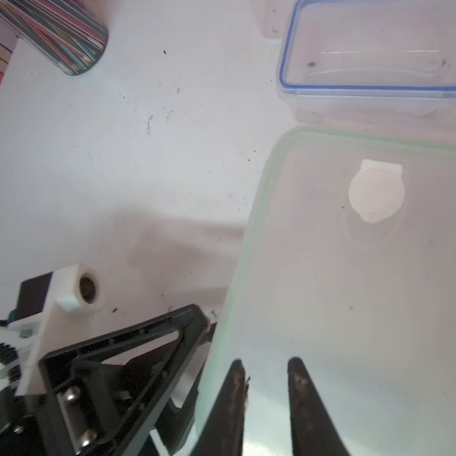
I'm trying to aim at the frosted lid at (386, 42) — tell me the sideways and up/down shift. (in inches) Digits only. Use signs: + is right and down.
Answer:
(+4.4, -4.7)
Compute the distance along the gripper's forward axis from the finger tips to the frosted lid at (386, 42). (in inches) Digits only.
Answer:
9.1
